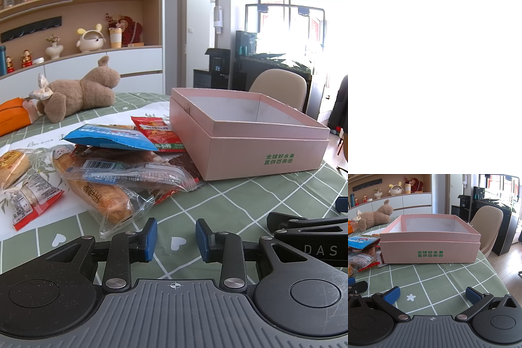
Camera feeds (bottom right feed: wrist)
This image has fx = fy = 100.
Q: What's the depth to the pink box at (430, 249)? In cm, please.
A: 18.4 cm
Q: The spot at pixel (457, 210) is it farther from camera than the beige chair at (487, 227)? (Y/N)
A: Y
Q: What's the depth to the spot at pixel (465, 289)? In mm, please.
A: 158 mm
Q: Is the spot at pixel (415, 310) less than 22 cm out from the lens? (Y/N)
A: Y
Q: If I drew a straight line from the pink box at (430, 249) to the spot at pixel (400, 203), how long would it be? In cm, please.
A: 127.0 cm
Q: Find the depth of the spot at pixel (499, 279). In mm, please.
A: 172 mm
